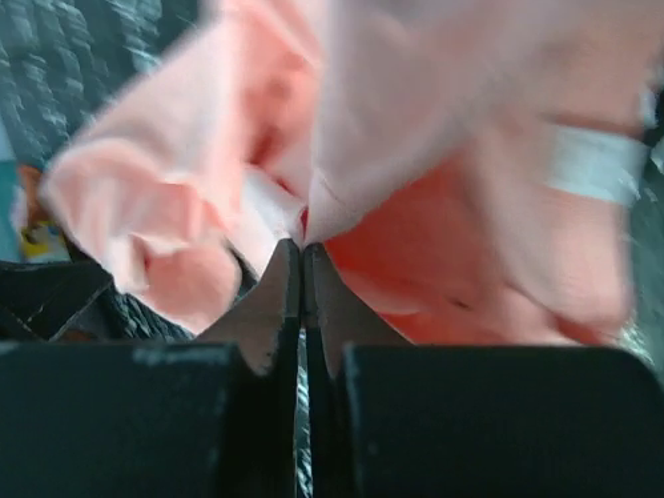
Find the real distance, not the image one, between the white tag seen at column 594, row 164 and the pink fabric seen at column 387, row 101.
8.7 centimetres.
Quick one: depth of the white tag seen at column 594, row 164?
20.3 centimetres.
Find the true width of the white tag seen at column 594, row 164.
3.4 centimetres.
